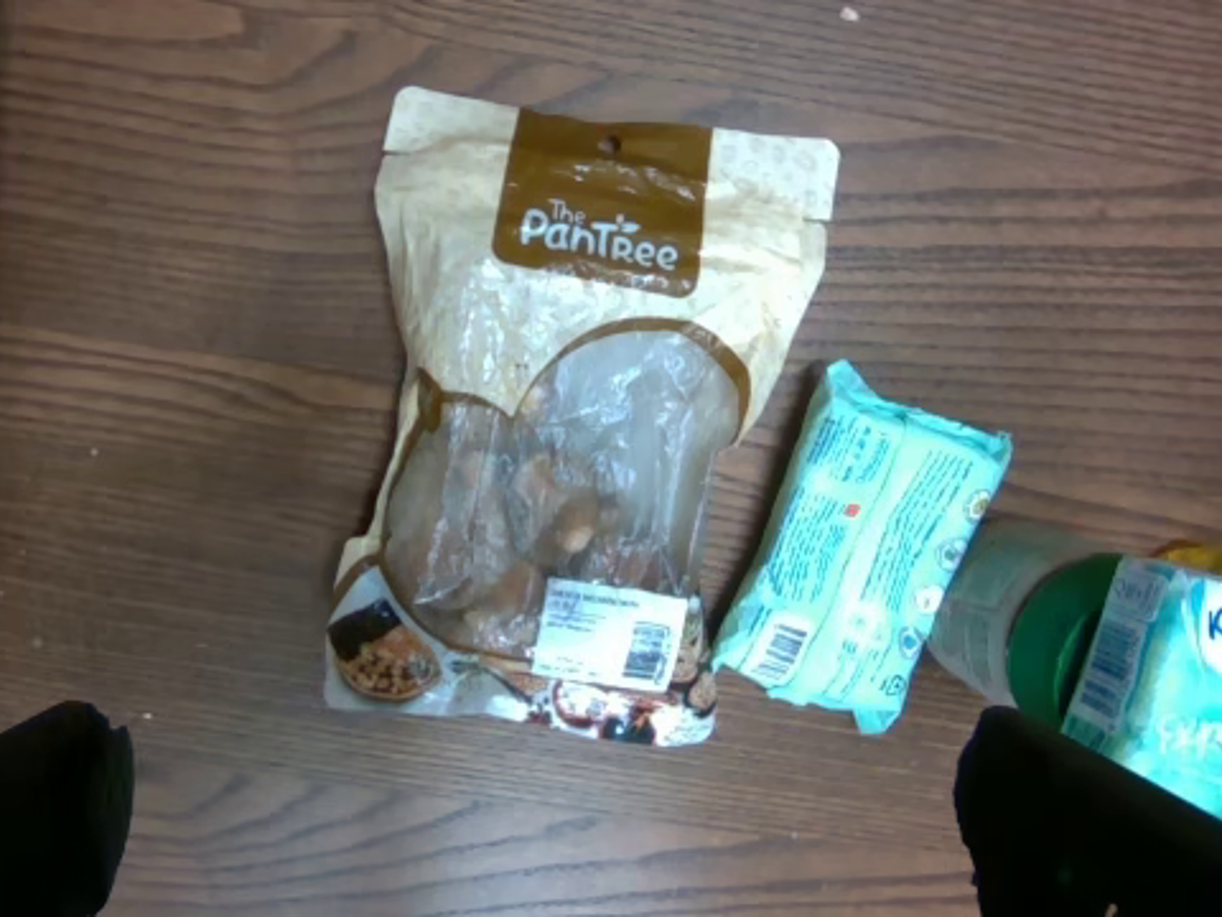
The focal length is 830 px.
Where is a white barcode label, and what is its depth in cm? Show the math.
Position in the image: (612, 627)
Opposite edges: (540, 625), (678, 645)
Size in the image = √((678 − 540)² + (645 − 625)²) = 139 px
True size ≈ 4.9 cm
Depth = focal length × true size / size in the image = 830 × 4.9 / 139 = 29.3 cm
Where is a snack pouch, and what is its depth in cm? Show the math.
Position in the image: (607, 245)
Opposite edges: (537, 722), (613, 126)
Size in the image = √((613 − 537)² + (722 − 126)²) = 601 px
True size ≈ 21.4 cm
Depth = focal length × true size / size in the image = 830 × 21.4 / 601 = 29.6 cm
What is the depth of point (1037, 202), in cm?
30.8
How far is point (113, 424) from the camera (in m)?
0.306
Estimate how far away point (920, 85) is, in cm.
30.1
